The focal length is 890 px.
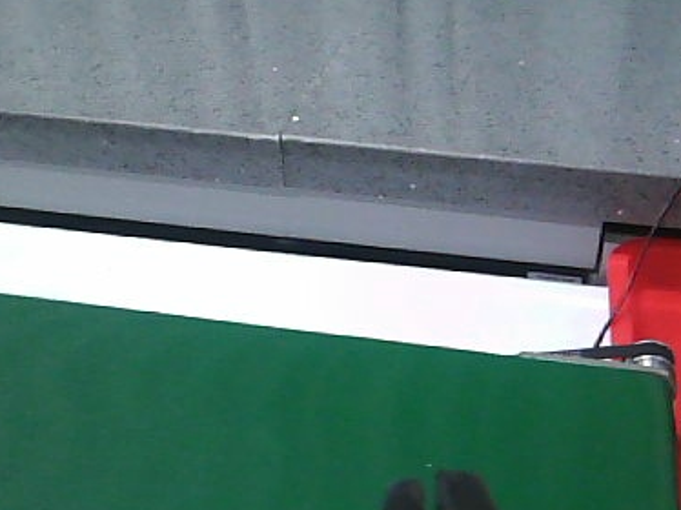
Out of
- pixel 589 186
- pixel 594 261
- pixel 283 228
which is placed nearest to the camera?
pixel 589 186

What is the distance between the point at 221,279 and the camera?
25.19 inches

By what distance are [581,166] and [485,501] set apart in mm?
492

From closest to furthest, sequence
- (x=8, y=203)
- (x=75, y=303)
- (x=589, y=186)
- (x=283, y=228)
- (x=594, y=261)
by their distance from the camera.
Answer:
(x=75, y=303) → (x=589, y=186) → (x=594, y=261) → (x=283, y=228) → (x=8, y=203)

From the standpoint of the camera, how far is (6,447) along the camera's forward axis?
0.413 m

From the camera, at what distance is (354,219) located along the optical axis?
638 mm

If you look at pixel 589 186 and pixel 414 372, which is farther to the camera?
pixel 589 186

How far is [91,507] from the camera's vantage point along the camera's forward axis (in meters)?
0.381

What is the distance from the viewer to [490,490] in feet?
1.236

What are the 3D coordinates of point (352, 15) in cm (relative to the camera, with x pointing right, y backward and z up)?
(1.1, -78.8, 20.5)

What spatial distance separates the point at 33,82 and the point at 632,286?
45.0 centimetres

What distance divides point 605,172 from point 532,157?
0.155 ft

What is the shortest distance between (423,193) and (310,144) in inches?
3.21

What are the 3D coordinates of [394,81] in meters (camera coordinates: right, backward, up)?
(0.041, -0.676, 0.129)

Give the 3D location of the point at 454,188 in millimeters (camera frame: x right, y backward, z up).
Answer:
(76, -595, 44)

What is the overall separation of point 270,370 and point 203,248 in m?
0.245

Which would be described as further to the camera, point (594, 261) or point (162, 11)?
point (162, 11)

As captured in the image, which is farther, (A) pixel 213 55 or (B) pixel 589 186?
(A) pixel 213 55

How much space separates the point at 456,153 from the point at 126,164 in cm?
23.3

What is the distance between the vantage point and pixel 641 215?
57.2 centimetres

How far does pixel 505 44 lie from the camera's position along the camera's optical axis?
0.731 m

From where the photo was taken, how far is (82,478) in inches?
15.55

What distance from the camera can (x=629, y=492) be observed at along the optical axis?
37.3 cm
